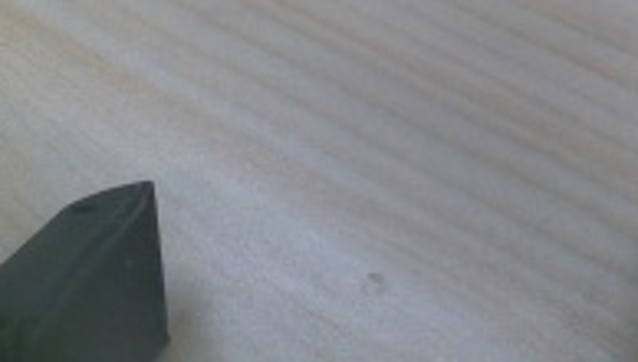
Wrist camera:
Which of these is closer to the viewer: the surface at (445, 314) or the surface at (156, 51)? The surface at (445, 314) is nearer the lens.
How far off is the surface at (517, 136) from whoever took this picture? Approximately 0.117m.
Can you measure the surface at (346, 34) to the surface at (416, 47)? Just about 0.013m.
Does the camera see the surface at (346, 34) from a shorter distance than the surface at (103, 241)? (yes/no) No.
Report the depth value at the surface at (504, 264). The camera is 0.107m from the surface at (504, 264).
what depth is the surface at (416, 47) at Estimated at 0.128m.
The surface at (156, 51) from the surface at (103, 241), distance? Estimated: 0.066m.
